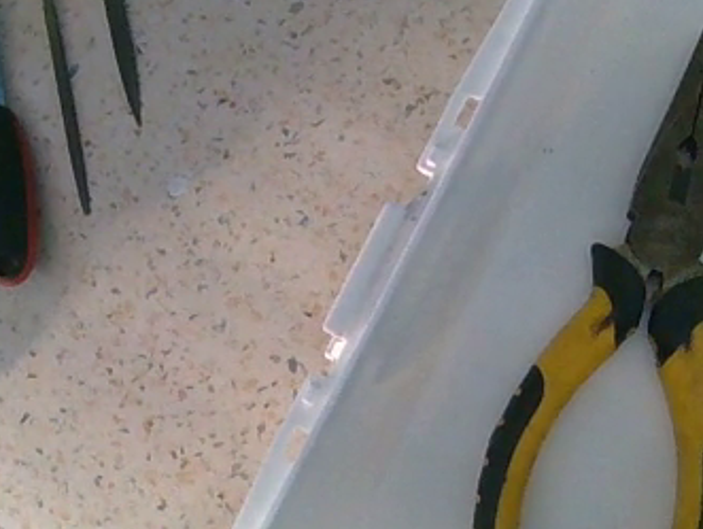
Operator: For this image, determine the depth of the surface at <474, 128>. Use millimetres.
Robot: 178
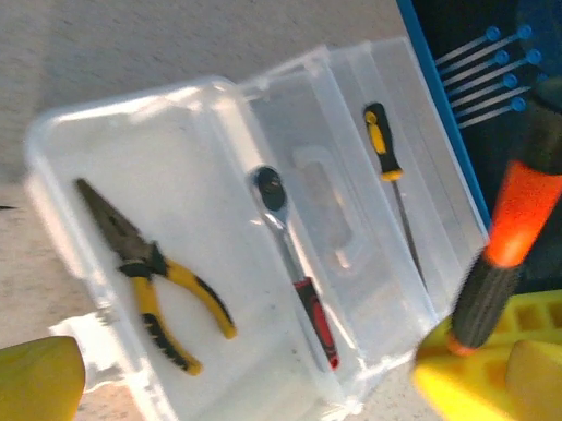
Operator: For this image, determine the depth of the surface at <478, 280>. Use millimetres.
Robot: 118
